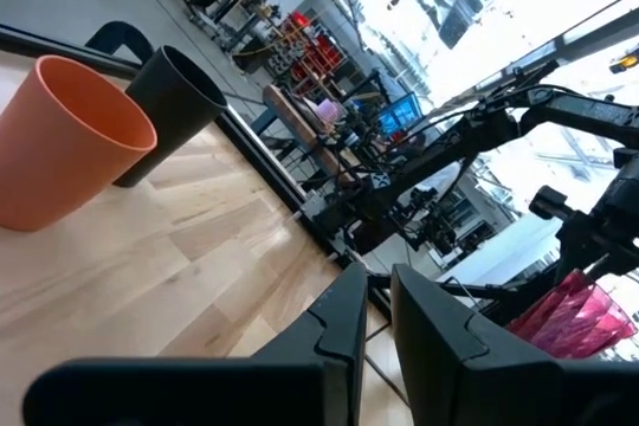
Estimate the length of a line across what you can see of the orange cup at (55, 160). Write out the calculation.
Actual span ≈ 11.7 cm
Edge pixels: (11, 227), (109, 82)
Span in the image = √((109 − 11)² + (227 − 82)²) = 175 px
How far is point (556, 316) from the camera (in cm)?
46.5
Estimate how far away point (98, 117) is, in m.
0.277
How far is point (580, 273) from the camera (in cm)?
48.0
